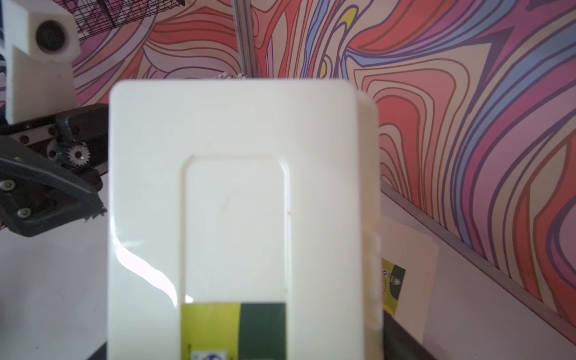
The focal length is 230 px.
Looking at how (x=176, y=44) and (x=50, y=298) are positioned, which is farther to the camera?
(x=176, y=44)

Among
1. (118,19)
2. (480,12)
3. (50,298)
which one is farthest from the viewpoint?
(118,19)

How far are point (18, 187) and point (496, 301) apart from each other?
0.591 m

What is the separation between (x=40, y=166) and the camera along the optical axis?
134 mm

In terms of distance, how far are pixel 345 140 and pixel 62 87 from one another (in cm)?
24.3

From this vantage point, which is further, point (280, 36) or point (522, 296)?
point (280, 36)

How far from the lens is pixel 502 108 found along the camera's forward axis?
0.316m

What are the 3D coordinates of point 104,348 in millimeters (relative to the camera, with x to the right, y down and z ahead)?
(-53, 46, 60)

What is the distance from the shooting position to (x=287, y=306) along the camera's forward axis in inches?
2.39

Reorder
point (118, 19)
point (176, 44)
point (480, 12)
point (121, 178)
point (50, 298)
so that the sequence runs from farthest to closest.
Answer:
point (176, 44) > point (118, 19) > point (50, 298) > point (480, 12) > point (121, 178)

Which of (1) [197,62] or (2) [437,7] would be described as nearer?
(2) [437,7]

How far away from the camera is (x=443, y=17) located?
12.54 inches

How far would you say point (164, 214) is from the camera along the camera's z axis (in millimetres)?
57

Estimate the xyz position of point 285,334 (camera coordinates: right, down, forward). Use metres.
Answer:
(-0.001, 0.038, 0.060)

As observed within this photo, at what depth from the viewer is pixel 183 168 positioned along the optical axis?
58mm

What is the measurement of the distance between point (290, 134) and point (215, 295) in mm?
45

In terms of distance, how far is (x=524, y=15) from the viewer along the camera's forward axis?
270mm

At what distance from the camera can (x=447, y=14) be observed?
0.315 metres

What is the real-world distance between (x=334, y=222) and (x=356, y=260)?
0.012 meters

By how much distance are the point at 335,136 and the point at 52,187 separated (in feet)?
0.695

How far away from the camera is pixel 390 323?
0.075 m

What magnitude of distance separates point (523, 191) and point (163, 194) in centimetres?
44.1

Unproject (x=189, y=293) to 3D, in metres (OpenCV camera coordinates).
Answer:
(-0.026, 0.028, 0.057)
